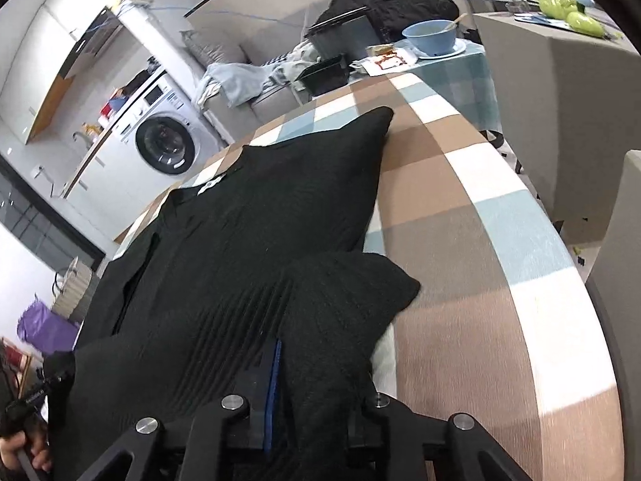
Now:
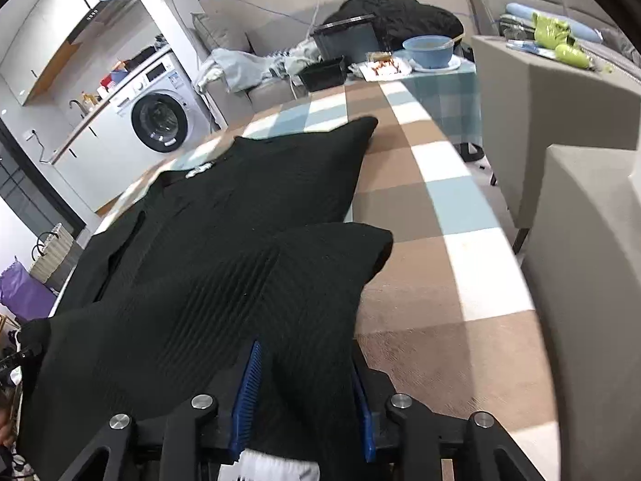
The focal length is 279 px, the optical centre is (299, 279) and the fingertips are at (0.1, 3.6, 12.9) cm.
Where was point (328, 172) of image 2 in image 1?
[344, 178]
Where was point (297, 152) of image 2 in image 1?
[307, 158]
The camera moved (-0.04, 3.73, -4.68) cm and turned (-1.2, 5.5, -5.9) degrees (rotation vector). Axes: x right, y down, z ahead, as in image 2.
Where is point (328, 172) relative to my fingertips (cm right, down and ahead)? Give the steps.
In image 1: (344, 178)
Lens distortion: too large to triangulate
Estimated depth: about 23.2 cm
Right of the camera: about 2.6 cm
Down from the camera: about -9.4 cm
From the fingertips = (right, down, depth) - fingertips = (2.6, -9.4, 23.2) - (0.1, 3.6, 12.9) = (2.5, -13.0, 10.3) cm
If I closed now, would that point be between the fingertips? no
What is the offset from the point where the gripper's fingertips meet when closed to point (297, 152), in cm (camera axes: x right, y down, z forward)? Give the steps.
In image 1: (307, 158)
Lens distortion: too large to triangulate
Estimated depth: about 28.5 cm
Right of the camera: about -0.3 cm
Down from the camera: about -14.0 cm
From the fingertips = (right, down, depth) - fingertips = (-0.3, -14.0, 28.5) - (0.1, 3.6, 12.9) = (-0.4, -17.6, 15.6) cm
If I closed now, would that point be between the fingertips? no
